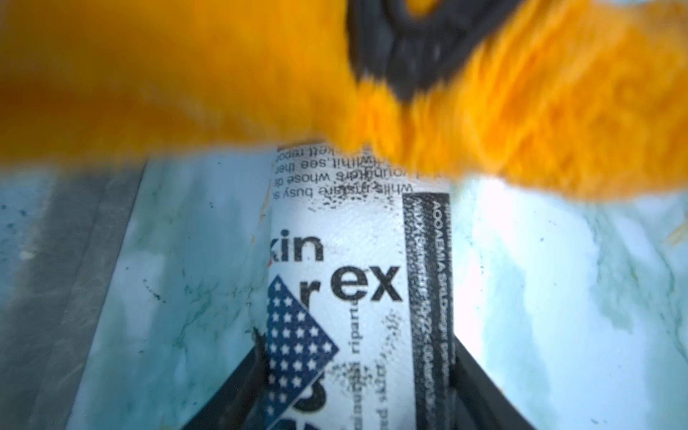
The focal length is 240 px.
Q: What's the distance to the spot at pixel (158, 412) from the camera position? Use cm.
A: 10.8
Q: How far does the camera sit from the spot at pixel (131, 325)? Use cm.
A: 11.2
Q: I'm trying to figure out how much farther back the spot at pixel (544, 344) is than the spot at pixel (234, 381). Any idea? Use cm.
A: 3.4
Q: Quick check: how far is the spot at pixel (484, 315) from the spot at pixel (234, 381)? Use cm.
A: 10.0
Q: please estimate depth for the spot at pixel (84, 342)
Use cm.
A: 10.8
Q: Camera distance of the spot at pixel (484, 315)? Use cm.
A: 10.7
